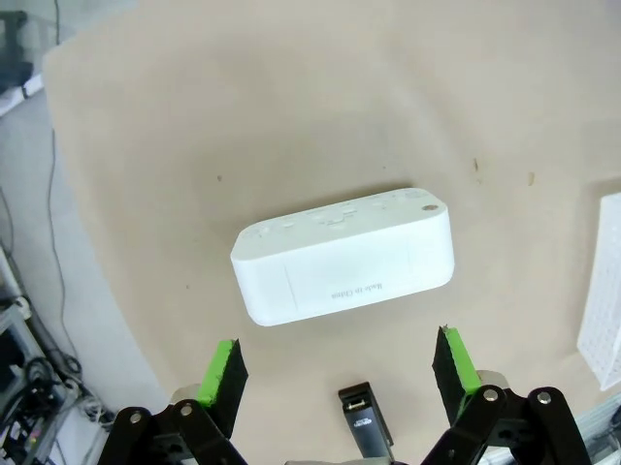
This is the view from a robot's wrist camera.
Euclidean distance the point at (59, 26) to the smooth rounded white block at (344, 257):
1.414 m.
lens-to-point at (575, 170) distance:
0.251 m.
sensor-to-smooth rounded white block at (344, 257) distance:
0.196 m.
camera depth of the point at (53, 421):
1.168 m.
measured distance the point at (575, 170) to the point at (385, 412):
0.311 m.
the point at (447, 252) camera distance:
0.201 m.
